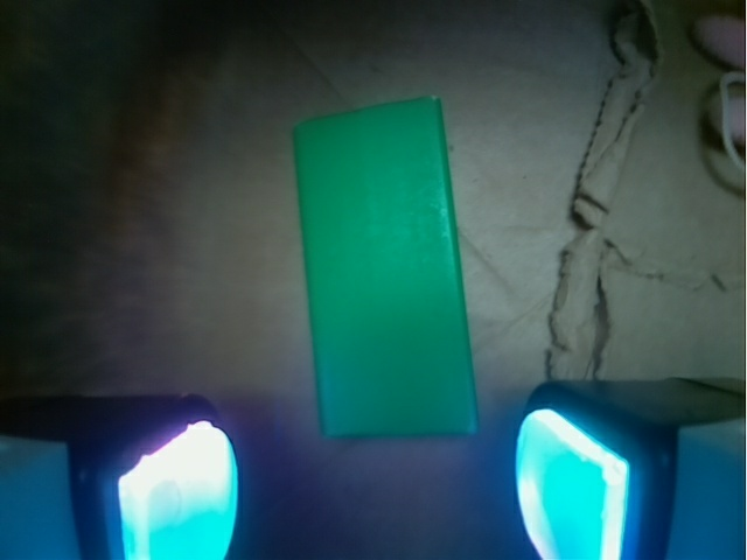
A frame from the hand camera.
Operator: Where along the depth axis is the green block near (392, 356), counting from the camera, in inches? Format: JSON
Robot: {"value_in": 3.8}
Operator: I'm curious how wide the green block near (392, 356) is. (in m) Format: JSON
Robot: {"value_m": 0.039}
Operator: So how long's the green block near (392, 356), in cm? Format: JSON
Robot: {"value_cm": 8.5}
